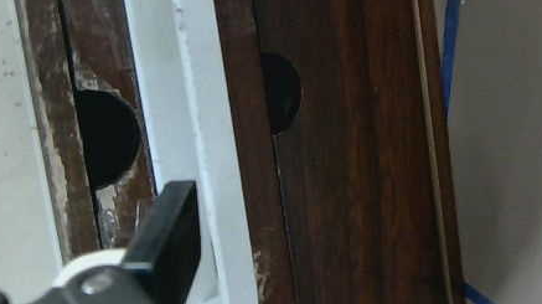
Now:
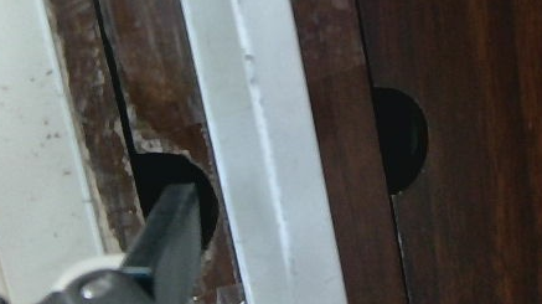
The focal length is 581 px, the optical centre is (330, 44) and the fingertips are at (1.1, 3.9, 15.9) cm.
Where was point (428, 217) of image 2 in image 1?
[300, 154]
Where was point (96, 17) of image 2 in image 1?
out of view
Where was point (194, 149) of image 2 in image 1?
[123, 89]
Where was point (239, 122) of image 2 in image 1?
[161, 69]
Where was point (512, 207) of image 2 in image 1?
[362, 149]
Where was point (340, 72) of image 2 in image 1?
[237, 38]
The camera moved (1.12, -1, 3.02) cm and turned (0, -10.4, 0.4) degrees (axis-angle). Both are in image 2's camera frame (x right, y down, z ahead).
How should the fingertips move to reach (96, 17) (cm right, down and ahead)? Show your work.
Match in image 1: out of view, so can't triangulate
Depth ~ 16.4 cm
Right of the camera = (x - centre x) * depth / focal length = (96 - 330) * 16.4 / 581 = -6.6 cm
Down from the camera = (y - centre y) * depth / focal length = (17 - 44) * 16.4 / 581 = -0.8 cm
Offset = (right, down, depth) - fingertips = (-6.6, -0.8, 16.4) - (1.1, 3.9, 15.9) = (-7.7, -4.7, 0.5) cm
If I closed now, would that point be between the fingertips? no
